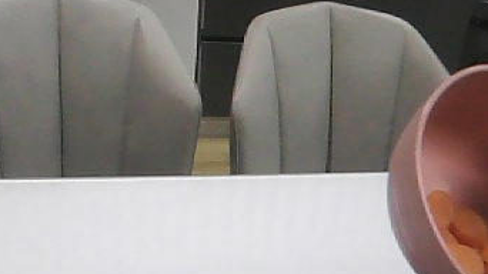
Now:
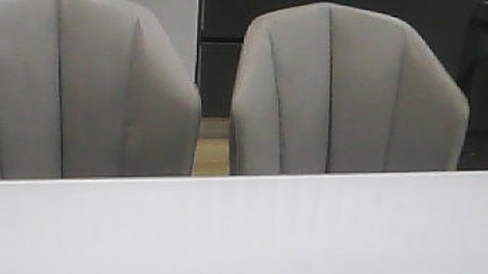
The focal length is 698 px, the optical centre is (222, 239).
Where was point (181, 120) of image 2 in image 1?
[181, 119]
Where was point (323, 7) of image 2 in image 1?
[323, 7]
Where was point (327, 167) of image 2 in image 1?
[327, 167]
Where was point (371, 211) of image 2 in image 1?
[372, 211]
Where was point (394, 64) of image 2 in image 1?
[395, 64]
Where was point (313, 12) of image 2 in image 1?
[313, 11]
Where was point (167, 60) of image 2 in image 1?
[167, 59]
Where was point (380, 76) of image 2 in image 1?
[380, 75]
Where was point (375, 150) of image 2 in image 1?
[376, 149]
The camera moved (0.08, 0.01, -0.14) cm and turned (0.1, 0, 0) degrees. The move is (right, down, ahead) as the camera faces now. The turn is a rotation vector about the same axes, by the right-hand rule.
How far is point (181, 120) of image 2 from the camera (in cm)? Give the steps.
Same point in image 1: (181, 119)
Lens distortion: small
Without the rotation = (181, 119) rotated by (-0.1, 0, 0) degrees = (181, 120)
Shift in x = 181 - 181 = 0 px, too small to triangulate
Depth by eye ~ 126.7 cm
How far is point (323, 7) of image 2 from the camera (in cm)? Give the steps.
Same point in image 1: (323, 7)
Lens distortion: small
Without the rotation = (323, 7) rotated by (-0.1, 0, 0) degrees = (323, 8)
Shift in y = 8 - 7 = 1 px, too small to triangulate
Depth by eye ~ 140.5 cm
